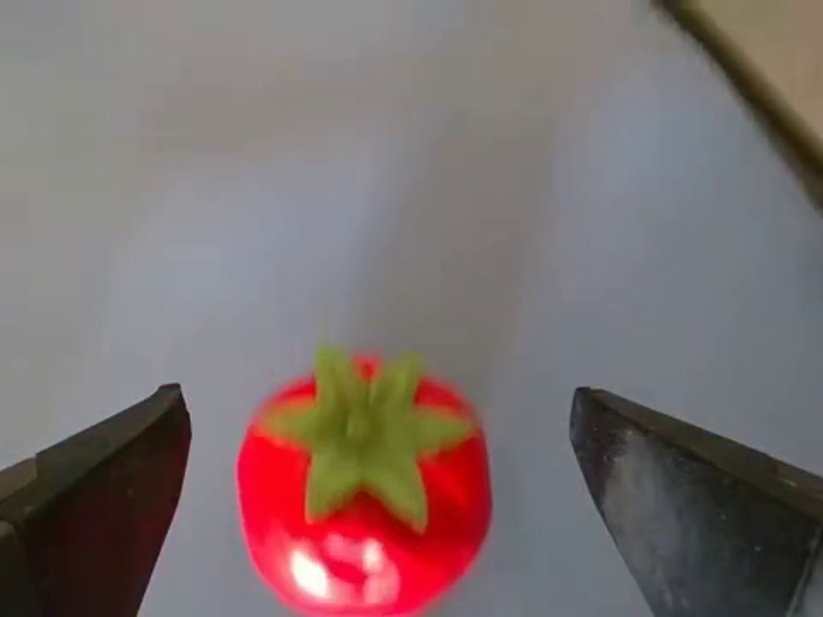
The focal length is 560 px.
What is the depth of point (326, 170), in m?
0.242
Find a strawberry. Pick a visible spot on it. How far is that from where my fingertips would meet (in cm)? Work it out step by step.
Where the fingertips would meet: pixel (385, 411), depth ≈ 11.0 cm
Strawberry: pixel (364, 484), depth ≈ 12.3 cm
Forward = object depth - fingertip depth = 12.3 - 11.0 = 1.3 cm
Right of the fingertips ≈ -0.3 cm
Down from the fingertips ≈ 1.9 cm
Straight-line distance = sqrt(forward^2 + right^2 + down^2) = sqrt(1.3^2 + (-0.3)^2 + 1.9^2) = 2.3 cm
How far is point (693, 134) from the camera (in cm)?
22.6
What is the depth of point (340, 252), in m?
0.224
